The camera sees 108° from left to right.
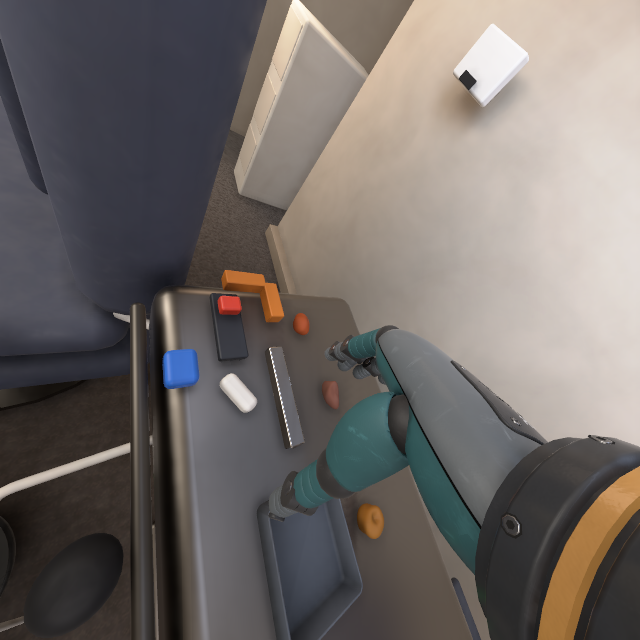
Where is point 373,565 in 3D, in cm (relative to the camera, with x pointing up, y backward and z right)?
(-42.1, -39.8, 9.2)

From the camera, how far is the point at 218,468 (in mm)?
335

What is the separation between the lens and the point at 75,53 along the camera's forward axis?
0.20 meters

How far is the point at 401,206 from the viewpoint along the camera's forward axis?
1.21 m

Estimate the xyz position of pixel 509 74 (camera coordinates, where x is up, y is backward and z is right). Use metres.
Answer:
(0.832, -0.786, 0.642)

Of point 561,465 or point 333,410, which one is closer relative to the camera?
point 561,465

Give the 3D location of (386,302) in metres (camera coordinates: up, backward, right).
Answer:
(0.097, -1.287, 0.369)

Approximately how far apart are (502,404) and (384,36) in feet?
12.43

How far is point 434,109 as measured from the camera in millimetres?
1080

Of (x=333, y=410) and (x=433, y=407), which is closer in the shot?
(x=433, y=407)

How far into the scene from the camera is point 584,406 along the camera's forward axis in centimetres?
72.6

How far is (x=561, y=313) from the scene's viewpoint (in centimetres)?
76.4

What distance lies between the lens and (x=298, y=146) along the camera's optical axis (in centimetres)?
204.1

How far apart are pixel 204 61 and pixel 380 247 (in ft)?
3.92

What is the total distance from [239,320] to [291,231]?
1.79m

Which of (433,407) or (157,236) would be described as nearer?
(433,407)

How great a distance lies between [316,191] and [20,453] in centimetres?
206.9

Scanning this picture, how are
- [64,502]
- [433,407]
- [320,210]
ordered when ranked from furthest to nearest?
[320,210] → [64,502] → [433,407]

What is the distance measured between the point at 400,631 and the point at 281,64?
2637 millimetres

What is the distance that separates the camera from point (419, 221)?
3.735 feet

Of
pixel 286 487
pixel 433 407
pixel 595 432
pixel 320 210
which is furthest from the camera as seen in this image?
pixel 320 210

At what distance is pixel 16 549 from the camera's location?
31.78 inches

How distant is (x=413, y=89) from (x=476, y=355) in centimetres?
132.6
